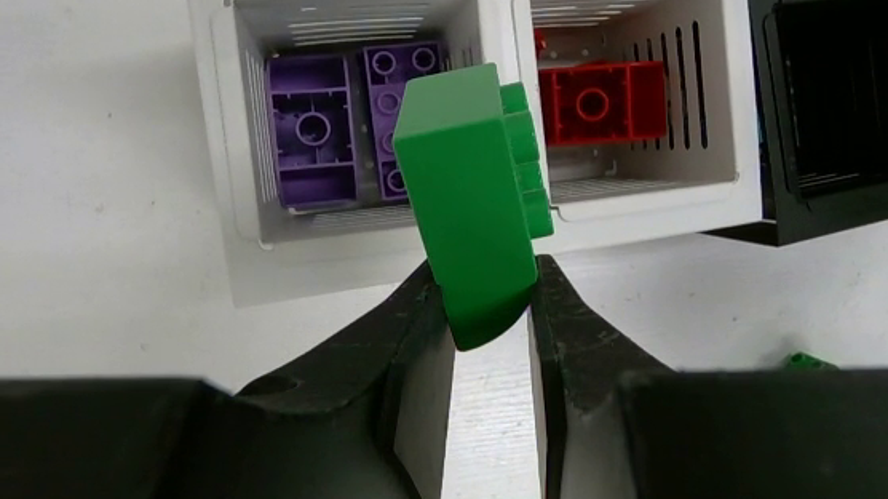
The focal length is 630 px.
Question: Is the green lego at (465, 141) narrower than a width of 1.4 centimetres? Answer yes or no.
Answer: no

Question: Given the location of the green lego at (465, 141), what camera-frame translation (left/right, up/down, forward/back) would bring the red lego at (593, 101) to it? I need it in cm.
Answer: left: 4.1 centimetres, then down: 3.1 centimetres, then back: 15.5 centimetres

